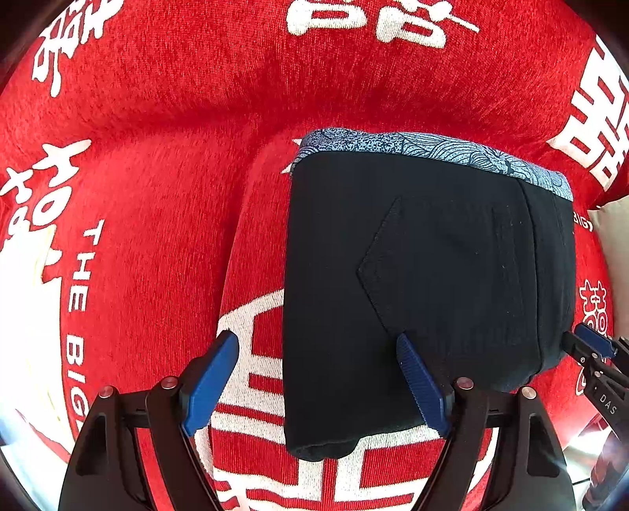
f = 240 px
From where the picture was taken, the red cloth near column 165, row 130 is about 205 millimetres away.
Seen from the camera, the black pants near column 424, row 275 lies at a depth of 120 millimetres.
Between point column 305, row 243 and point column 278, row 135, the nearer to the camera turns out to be point column 305, row 243.
